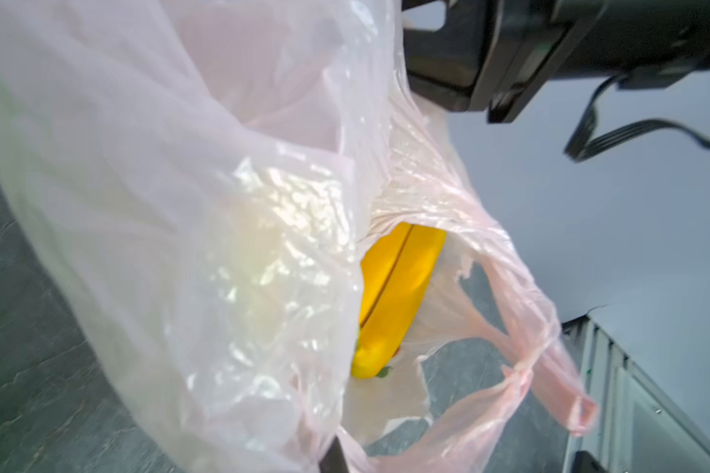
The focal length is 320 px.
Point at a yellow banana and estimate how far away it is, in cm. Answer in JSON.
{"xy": [394, 309], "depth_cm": 21.3}
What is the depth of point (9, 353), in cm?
21.4
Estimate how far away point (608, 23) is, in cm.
10.5
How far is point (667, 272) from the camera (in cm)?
42.5
